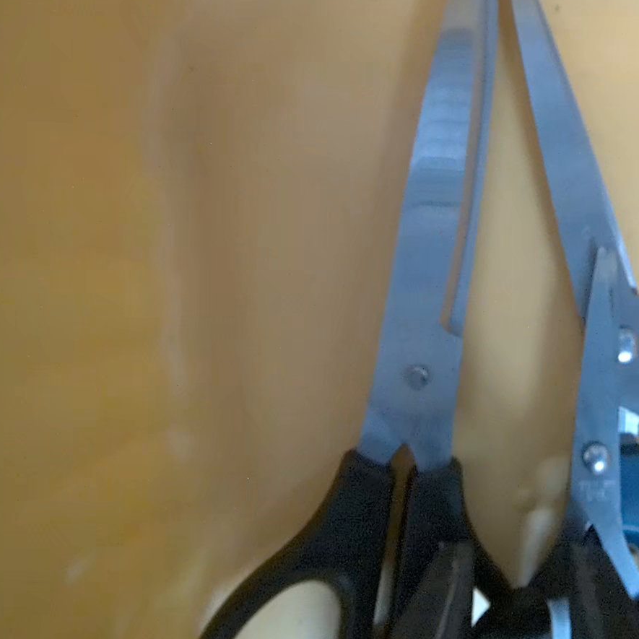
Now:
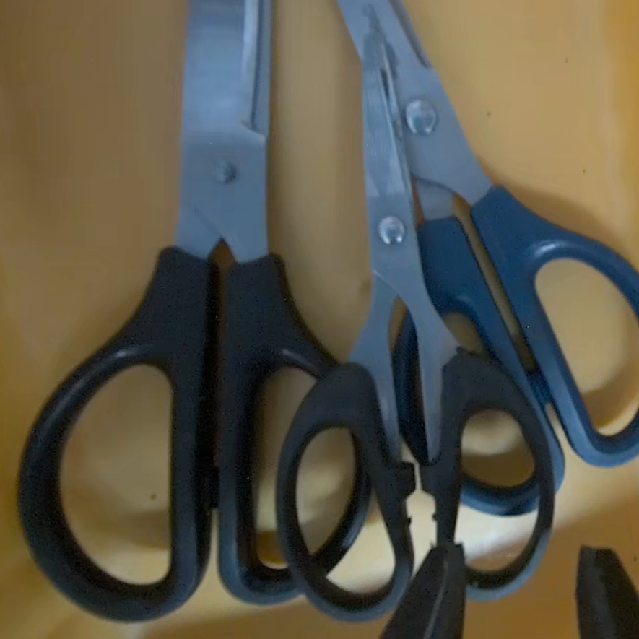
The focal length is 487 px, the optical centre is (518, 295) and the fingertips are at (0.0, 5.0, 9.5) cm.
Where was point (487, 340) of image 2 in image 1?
out of view
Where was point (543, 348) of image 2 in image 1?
out of view
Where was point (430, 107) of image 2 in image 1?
[636, 337]
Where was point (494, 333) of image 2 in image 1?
out of view
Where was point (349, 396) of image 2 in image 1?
[526, 637]
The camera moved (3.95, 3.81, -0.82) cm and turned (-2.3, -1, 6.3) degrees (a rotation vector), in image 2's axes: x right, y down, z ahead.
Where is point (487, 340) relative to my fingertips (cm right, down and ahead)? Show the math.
In image 1: out of view, so can't triangulate
Depth by eye ~ 11.3 cm
Right of the camera = (x - centre x) * depth / focal length = (487 - 518) * 11.3 / 487 = -0.7 cm
Down from the camera = (y - centre y) * depth / focal length = (340 - 295) * 11.3 / 487 = 1.0 cm
From the fingertips = (right, down, depth) - fingertips = (-0.7, 1.0, 11.3) - (0.0, 5.0, 9.5) = (-0.7, -4.0, 1.8) cm
If I closed now, would that point be between the fingertips? no
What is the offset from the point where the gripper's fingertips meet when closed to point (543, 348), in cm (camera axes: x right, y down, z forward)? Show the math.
In image 1: out of view, so can't triangulate
Depth by eye ~ 11.3 cm
Right of the camera = (x - centre x) * depth / focal length = (543 - 518) * 11.3 / 487 = 0.6 cm
Down from the camera = (y - centre y) * depth / focal length = (348 - 295) * 11.3 / 487 = 1.2 cm
From the fingertips = (right, down, depth) - fingertips = (0.6, 1.2, 11.3) - (0.0, 5.0, 9.5) = (0.6, -3.8, 1.8) cm
If I closed now, would that point be between the fingertips? no
